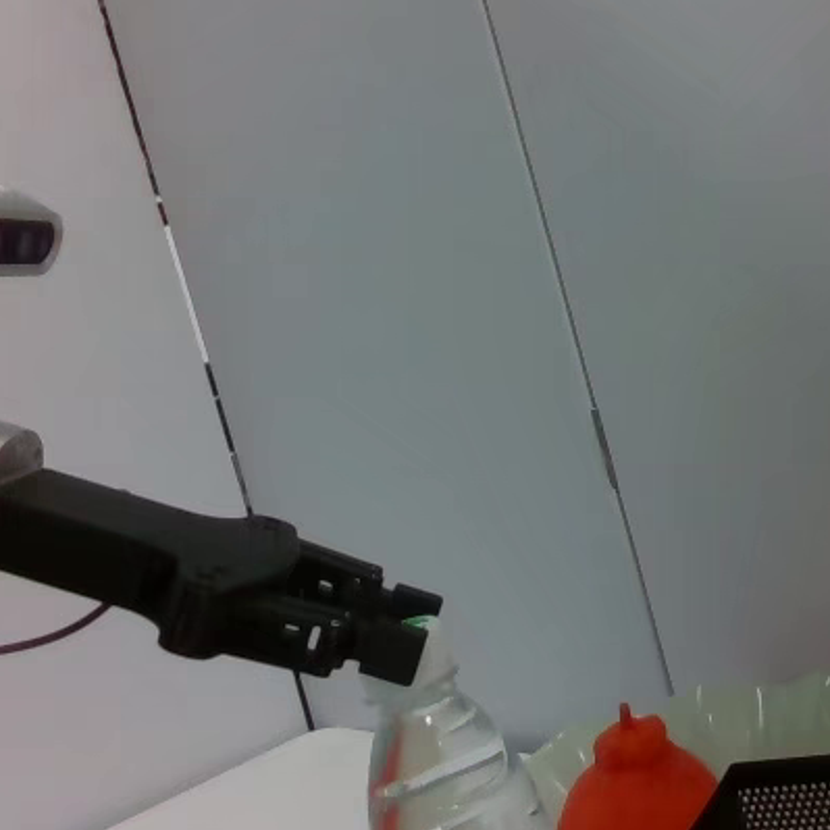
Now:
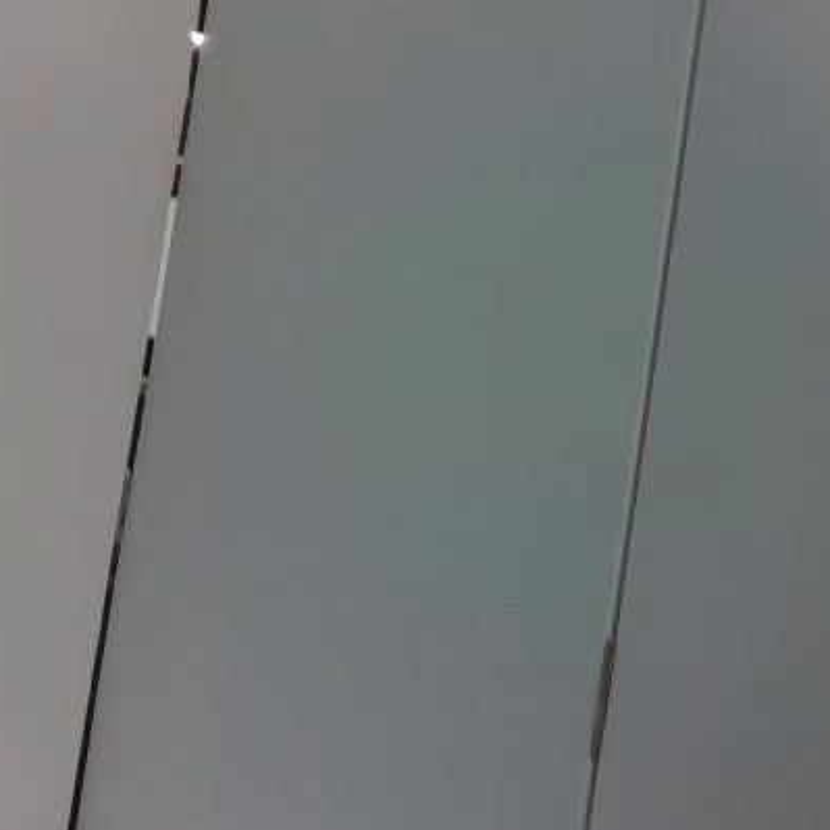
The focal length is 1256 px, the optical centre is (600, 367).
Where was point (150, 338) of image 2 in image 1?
[203, 352]
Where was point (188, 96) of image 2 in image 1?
[144, 158]
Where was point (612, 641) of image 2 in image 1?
[594, 410]
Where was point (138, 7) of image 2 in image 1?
[82, 114]
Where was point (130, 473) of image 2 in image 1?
[233, 454]
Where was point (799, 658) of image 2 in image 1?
[702, 364]
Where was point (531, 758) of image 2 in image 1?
[578, 506]
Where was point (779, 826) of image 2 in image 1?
[730, 470]
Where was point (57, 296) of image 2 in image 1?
[124, 350]
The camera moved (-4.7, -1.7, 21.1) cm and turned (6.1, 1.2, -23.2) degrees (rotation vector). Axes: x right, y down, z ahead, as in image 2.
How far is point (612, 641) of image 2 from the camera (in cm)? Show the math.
Match in image 1: (594, 410)
Lens distortion: small
With the camera's turn undone = (594, 410) rotated by (-6.1, -1.2, 23.2) degrees = (525, 530)
Parallax in y = 530 - 641 = -111 px
Pixels from centre = 530 - 367 = 163 px
Depth = (focal length · move down - pixels from centre · move ahead) / parallax = (1256 · (-1.7) - 163 · 21.1) / (-111) = (-2135.2 - 3439.3) / (-111) = -5574.5 / (-111) = 50.2 cm
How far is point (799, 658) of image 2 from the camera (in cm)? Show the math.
Match in image 1: (702, 364)
Lens distortion: small
With the camera's turn undone = (702, 364) rotated by (-6.1, -1.2, 23.2) degrees = (643, 530)
Parallax in x = 643 - 799 = -156 px
Pixels from centre = 643 - 600 = 43 px
Depth = (focal length · move right - pixels from centre · move ahead) / parallax = (1256 · (-4.7) - 43 · 21.1) / (-156) = (-5903.2 - 907.3) / (-156) = -6810.5 / (-156) = 43.7 cm
